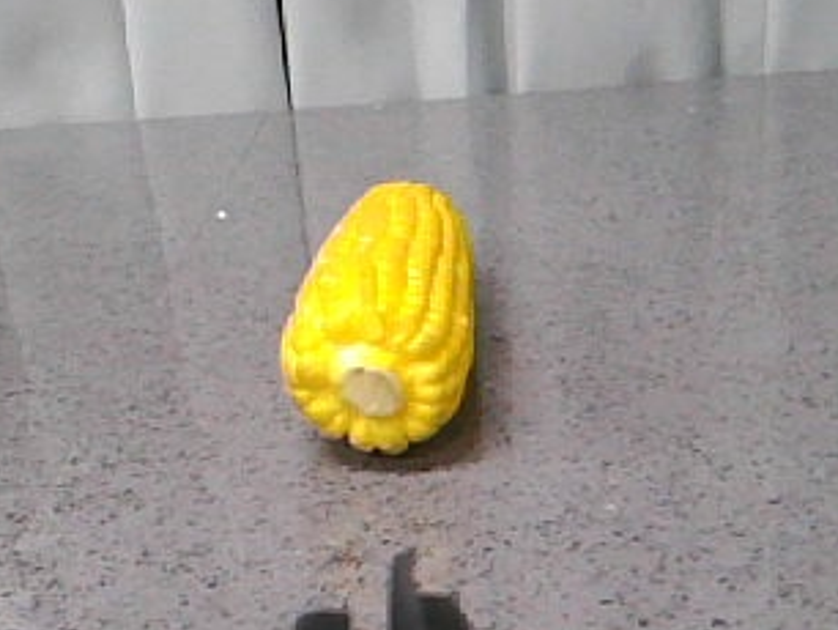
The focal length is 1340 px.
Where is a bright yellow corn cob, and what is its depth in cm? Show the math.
Pixel: (379, 330)
Edges: (288, 319), (472, 319)
Apparent size = 472 - 288 = 184 px
Physical size ≈ 5.0 cm
Depth = focal length × physical size / apparent size = 1340 × 5.0 / 184 = 36.4 cm
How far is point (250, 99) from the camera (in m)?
0.784
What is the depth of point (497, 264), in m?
0.504
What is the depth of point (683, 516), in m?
0.324
